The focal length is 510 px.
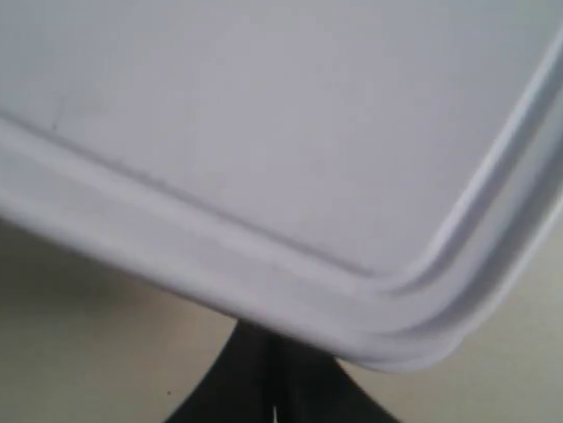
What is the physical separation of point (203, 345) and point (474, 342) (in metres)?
0.09

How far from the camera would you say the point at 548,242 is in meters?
0.16

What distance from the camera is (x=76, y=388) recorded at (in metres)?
0.15

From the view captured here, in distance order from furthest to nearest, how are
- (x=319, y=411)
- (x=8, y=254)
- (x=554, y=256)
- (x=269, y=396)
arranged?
(x=554, y=256) > (x=8, y=254) > (x=269, y=396) > (x=319, y=411)

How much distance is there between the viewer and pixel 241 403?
3.03 inches

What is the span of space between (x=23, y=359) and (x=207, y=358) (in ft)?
0.17

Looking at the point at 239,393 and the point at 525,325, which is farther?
the point at 525,325

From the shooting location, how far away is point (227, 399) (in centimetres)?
7.8

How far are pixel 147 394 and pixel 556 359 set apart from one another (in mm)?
130

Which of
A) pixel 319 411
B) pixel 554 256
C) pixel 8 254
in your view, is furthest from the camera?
pixel 554 256

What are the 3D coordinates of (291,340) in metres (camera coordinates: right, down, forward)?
(0.002, 0.024, 0.097)

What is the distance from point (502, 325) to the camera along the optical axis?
0.17 m

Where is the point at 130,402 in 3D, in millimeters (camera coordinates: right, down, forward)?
(-45, 57, 153)

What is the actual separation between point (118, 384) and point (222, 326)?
35mm

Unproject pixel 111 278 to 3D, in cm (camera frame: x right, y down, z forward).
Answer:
(-5.0, 1.9, 14.8)

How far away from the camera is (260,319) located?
0.308 feet

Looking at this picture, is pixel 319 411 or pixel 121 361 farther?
pixel 121 361

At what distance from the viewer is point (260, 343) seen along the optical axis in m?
0.10

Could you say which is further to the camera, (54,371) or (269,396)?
(54,371)

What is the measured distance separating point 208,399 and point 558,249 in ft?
0.43

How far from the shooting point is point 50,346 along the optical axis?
0.487ft

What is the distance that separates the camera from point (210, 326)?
0.503 feet
